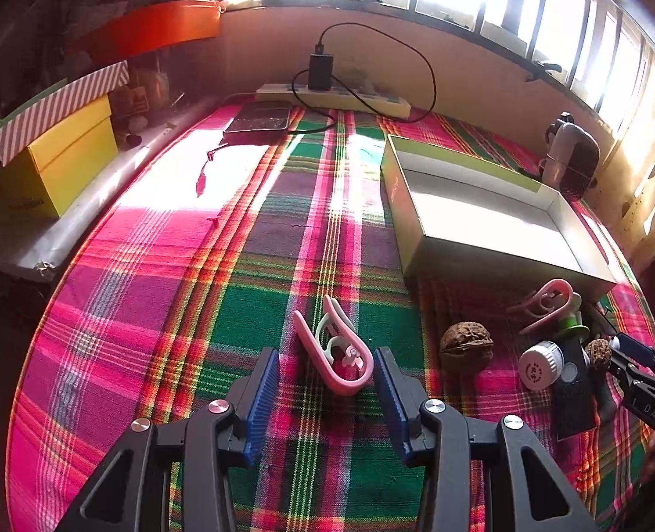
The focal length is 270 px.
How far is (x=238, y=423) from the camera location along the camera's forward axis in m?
0.068

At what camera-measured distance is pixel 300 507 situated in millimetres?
80

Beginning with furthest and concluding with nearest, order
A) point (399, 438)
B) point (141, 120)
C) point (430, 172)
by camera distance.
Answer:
point (141, 120)
point (430, 172)
point (399, 438)

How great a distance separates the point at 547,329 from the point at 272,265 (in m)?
0.188

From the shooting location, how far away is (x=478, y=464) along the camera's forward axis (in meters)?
0.093

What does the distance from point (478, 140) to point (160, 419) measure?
0.577 m

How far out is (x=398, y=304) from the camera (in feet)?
0.503

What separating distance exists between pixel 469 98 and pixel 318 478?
656 mm

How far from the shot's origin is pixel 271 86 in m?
0.398

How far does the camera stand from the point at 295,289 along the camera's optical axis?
0.154 metres

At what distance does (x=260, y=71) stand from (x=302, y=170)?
38.6 cm

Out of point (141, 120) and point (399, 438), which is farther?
point (141, 120)

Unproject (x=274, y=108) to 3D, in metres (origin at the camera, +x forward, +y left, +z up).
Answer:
(0.342, 0.076, 0.231)

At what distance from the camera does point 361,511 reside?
80mm

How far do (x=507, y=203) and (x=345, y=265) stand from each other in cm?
22.5

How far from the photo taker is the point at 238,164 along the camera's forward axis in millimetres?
241

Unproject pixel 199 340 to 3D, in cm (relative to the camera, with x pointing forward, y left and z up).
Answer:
(12.7, 6.7, -3.8)

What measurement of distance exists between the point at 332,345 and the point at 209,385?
0.211 feet

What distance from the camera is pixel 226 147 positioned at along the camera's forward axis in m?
0.264

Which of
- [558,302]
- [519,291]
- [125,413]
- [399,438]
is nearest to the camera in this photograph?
[399,438]

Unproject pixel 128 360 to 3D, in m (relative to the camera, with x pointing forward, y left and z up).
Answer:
(0.112, 0.109, -0.049)

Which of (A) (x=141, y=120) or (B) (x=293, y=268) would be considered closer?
(B) (x=293, y=268)

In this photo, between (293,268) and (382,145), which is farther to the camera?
(382,145)
